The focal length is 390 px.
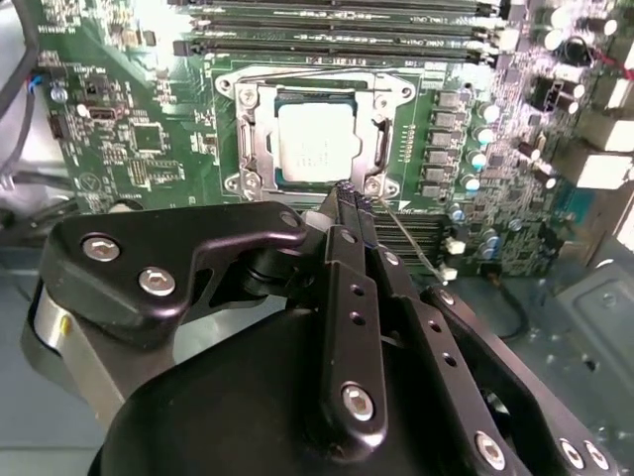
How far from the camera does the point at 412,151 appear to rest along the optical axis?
8.70 inches

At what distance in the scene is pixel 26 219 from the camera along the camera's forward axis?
25.3cm

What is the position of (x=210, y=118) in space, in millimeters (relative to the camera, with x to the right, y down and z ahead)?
(-56, -63, 211)

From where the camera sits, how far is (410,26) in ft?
0.612

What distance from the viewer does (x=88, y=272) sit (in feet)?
0.212

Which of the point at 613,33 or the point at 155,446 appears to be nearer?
the point at 155,446

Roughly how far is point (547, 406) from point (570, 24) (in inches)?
7.24

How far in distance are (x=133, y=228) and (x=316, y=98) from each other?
5.75 inches

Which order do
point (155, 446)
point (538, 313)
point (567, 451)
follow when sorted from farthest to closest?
point (538, 313) → point (567, 451) → point (155, 446)

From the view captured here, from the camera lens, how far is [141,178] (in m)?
0.229

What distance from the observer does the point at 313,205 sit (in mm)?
238

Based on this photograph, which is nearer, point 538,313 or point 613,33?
point 613,33

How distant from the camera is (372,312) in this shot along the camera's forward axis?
0.281ft

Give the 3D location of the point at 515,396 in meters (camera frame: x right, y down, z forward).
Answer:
(0.048, 0.038, 0.093)

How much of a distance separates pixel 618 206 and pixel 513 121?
7.1cm

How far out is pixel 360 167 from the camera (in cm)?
21.7

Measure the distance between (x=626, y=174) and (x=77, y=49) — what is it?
28.3cm

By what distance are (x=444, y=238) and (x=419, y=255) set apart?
18mm

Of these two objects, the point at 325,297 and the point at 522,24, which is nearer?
the point at 325,297

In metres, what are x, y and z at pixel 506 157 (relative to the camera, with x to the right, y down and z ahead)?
(0.109, -0.045, 0.223)

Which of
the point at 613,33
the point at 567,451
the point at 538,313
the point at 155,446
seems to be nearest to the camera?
the point at 155,446

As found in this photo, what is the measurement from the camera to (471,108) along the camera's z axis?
208mm

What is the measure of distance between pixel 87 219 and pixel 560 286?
0.252 meters
